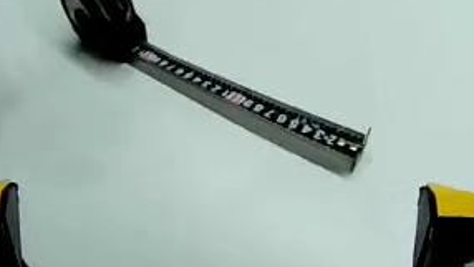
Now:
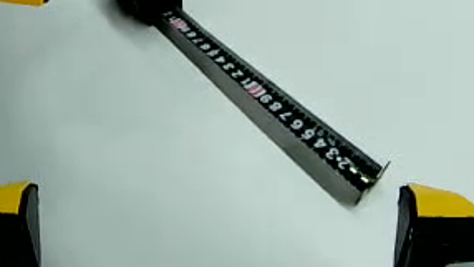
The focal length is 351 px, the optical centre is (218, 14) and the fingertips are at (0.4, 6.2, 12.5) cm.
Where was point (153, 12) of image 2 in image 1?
[123, 50]
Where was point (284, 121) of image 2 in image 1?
[269, 118]
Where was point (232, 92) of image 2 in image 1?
[215, 104]
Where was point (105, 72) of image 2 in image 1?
[81, 113]
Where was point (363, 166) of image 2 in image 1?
[349, 138]
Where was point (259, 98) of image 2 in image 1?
[242, 104]
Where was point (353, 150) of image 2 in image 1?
[336, 127]
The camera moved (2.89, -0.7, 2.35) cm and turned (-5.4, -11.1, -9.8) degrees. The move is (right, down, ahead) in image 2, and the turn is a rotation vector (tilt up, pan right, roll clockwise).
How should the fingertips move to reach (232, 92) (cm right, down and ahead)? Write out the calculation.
In image 1: (215, 104)
Lens distortion: small
Without the rotation = (215, 104) rotated by (5.4, 11.1, 9.8) degrees = (270, 74)
Parallax in x = 270 - 232 = 38 px
Pixels from centre = 270 - 218 = 52 px
Depth = (focal length · move right - pixels from centre · move ahead) / parallax = (351 · 2.89 - 52 · 2.35) / 38 = (1014.39 - 122.2) / 38 = 892.19 / 38 = 23.5 cm
Right of the camera = (x - centre x) · depth / focal length = (232 - 218) · 23.5 / 351 = 0.9 cm
Down from the camera = (y - centre y) · depth / focal length = (92 - 14) · 23.5 / 351 = 5.2 cm
Offset = (right, down, depth) - fingertips = (0.9, 5.2, 23.5) - (0.4, 6.2, 12.5) = (0.5, -1.0, 11.0) cm
Between the fingers? no
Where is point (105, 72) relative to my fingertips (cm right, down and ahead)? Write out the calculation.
In image 1: (81, 113)
Lens distortion: too large to triangulate
Estimated depth ≈ 28.1 cm
Right of the camera ≈ -9.5 cm
Down from the camera ≈ 4.8 cm
Offset = (right, down, depth) - fingertips = (-9.5, 4.8, 28.1) - (0.4, 6.2, 12.5) = (-9.9, -1.4, 15.6) cm
Between the fingers? no
